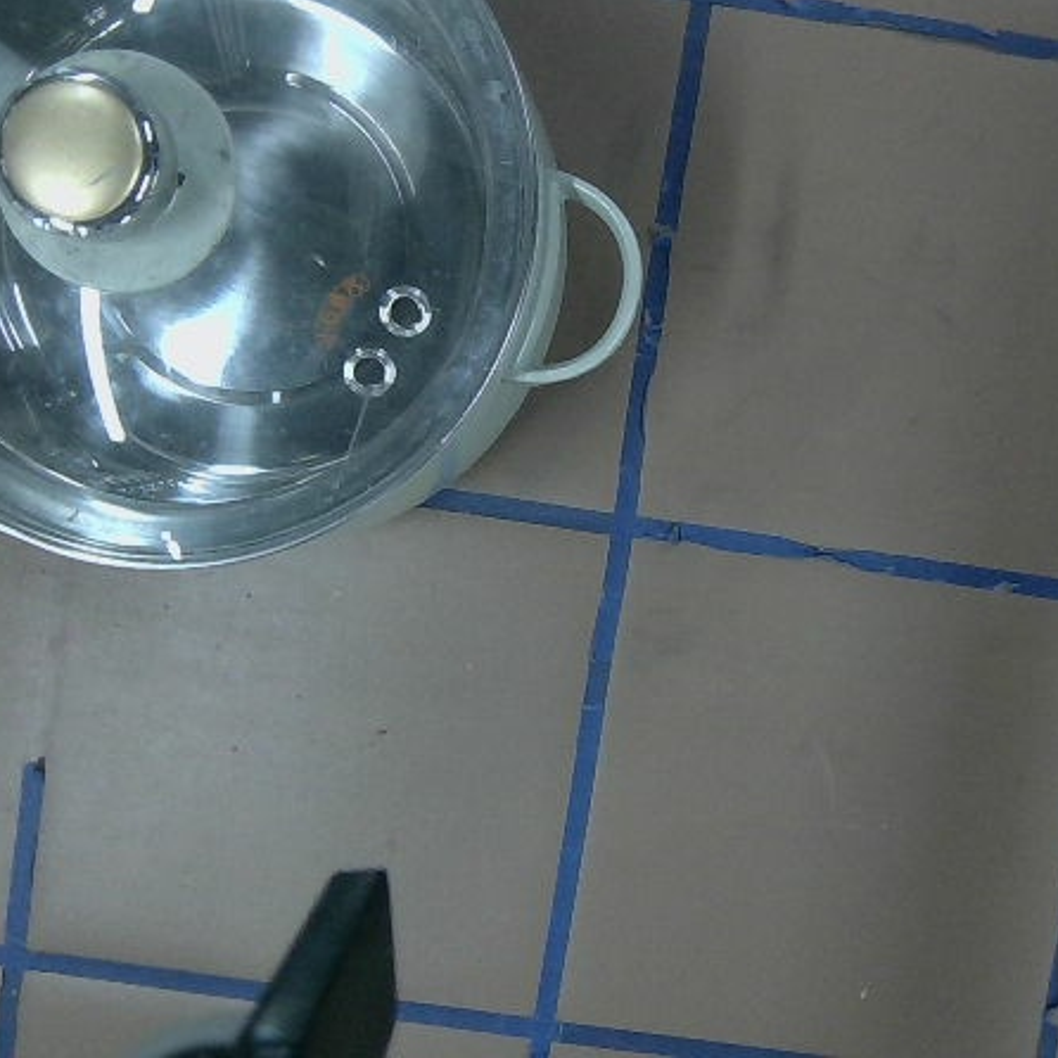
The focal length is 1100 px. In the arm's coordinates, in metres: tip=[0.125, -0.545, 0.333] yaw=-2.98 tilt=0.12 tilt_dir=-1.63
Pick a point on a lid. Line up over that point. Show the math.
Lid: at (209, 169)
Where the gripper would land: (649, 619)
Offset right in the picture ≈ -0.125 m
Offset up in the picture ≈ 0.150 m
Picture right, in the arm's axes = (cos(yaw), sin(yaw)) = (cos(-2.98), sin(-2.98)) = (-0.987, -0.161)
Picture up, in the arm's axes = (-sin(yaw), cos(yaw)) = (0.161, -0.987)
Move = offset right * picture right + offset up * picture up = -0.125 * (-0.987, -0.161) + 0.150 * (0.161, -0.987) = (0.148, -0.128) m
Goal = tip + move = (0.125, -0.545) + (0.148, -0.128) = (0.273, -0.673) m
Length of the move = sqrt(0.148^2 + (-0.128)^2) = 0.196 m
Already lined up (within 0.02 m)? 0.196 >= 0.02, so no
